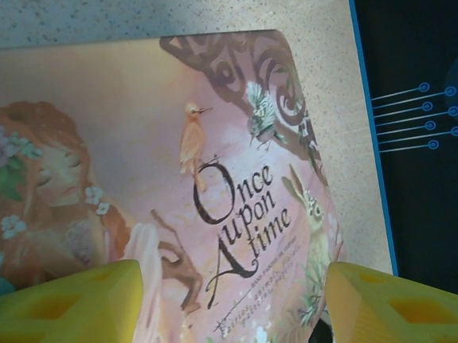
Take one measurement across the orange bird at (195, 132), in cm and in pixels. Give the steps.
True span ≈ 3.1 cm
Edge pixels: (192, 175), (197, 105)
Span in the image = √((197 − 192)² + (175 − 105)²) = 70 px
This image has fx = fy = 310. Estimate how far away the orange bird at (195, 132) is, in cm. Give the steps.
Distance from the camera = focal length × true span ÷ span in the image = 310 × 3.1 ÷ 70 = 13.7 cm
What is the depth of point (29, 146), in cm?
8.4
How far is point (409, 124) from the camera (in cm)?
60.9
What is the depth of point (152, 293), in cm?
10.9
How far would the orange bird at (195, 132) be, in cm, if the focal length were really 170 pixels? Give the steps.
Distance from the camera = focal length × true span ÷ span in the image = 170 × 3.1 ÷ 70 = 7.5 cm
